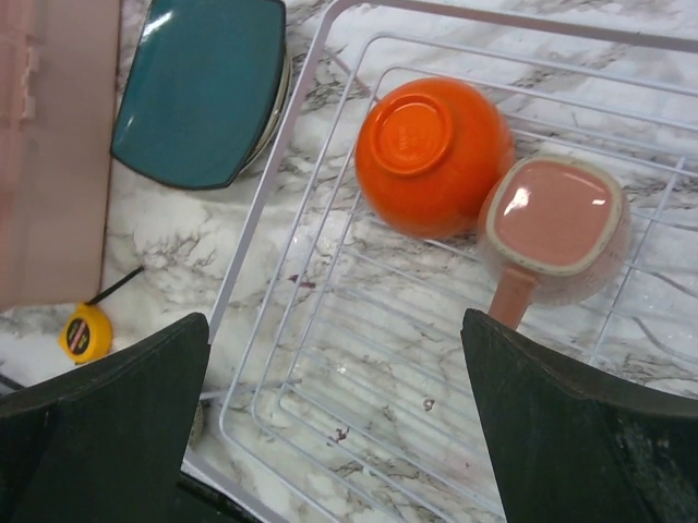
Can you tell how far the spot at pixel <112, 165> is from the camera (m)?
0.488 m

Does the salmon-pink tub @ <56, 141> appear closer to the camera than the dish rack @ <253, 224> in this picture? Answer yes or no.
no

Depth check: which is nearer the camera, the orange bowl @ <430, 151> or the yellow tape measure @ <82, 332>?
the orange bowl

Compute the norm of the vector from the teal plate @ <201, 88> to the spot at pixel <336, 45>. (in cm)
13.2 cm

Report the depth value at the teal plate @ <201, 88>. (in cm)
39.7 cm

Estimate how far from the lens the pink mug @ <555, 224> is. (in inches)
7.0 in

